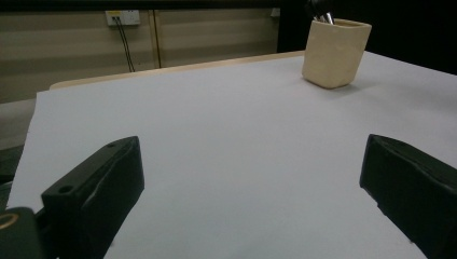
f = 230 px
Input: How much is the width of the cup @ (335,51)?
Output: I'd estimate 3.8 inches.
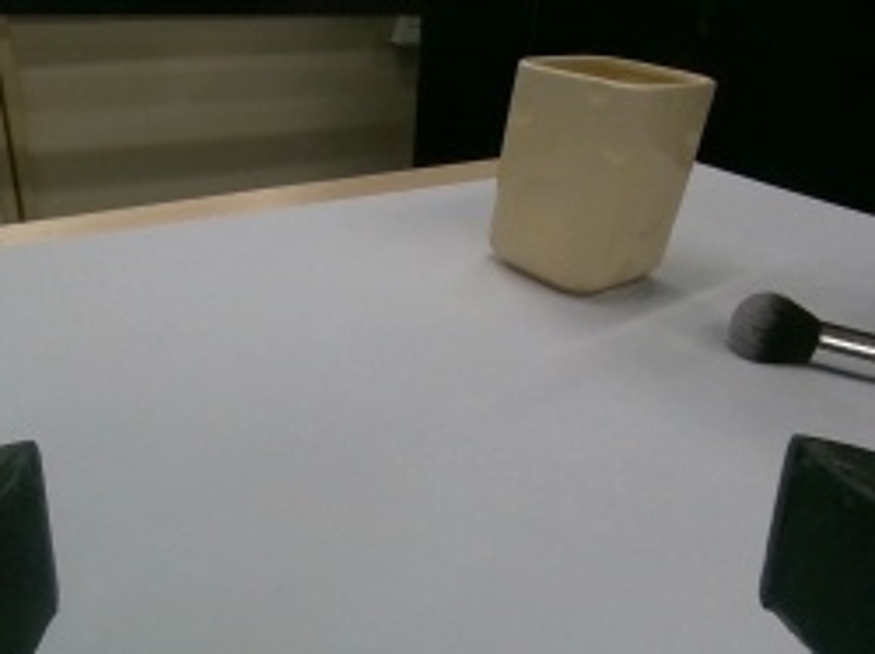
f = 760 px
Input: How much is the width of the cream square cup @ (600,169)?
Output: I'd estimate 3.8 inches.
